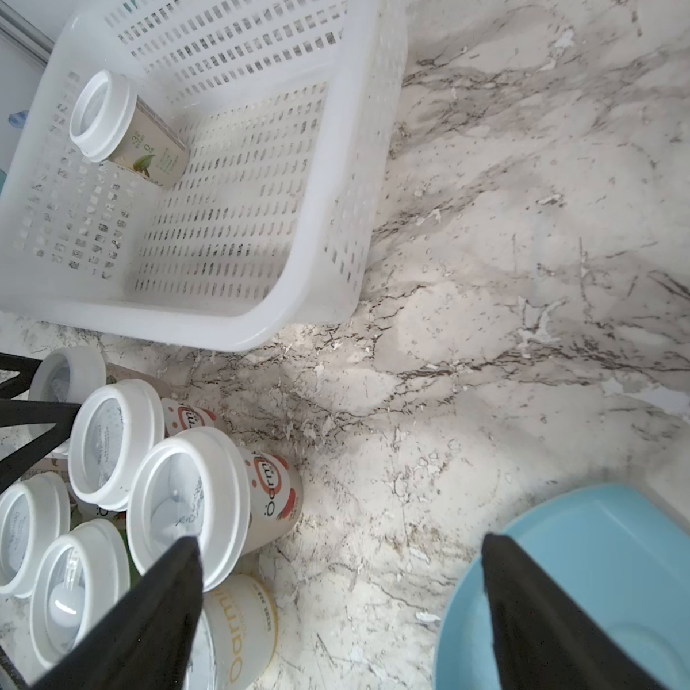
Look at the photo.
Looking at this wrist-camera photo, should the end effector go up or down to be pointed right at the yogurt jar at column 117, row 130?
Answer:
up
What two moves in the plane perpendicular to the gripper's axis would put the TCP in line with the blue plate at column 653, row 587?
Answer:
right: 123 mm, then down: 57 mm
hand lined up w/ the white perforated basket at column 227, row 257 to within 40 mm? Return a boolean.
Answer:
false
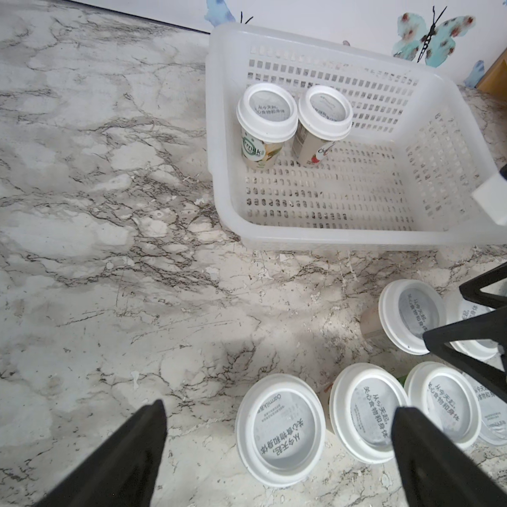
Looking at this wrist-camera photo, should the end effector go up or down to be pointed right at the yogurt jar at column 267, row 106?
Answer:
up
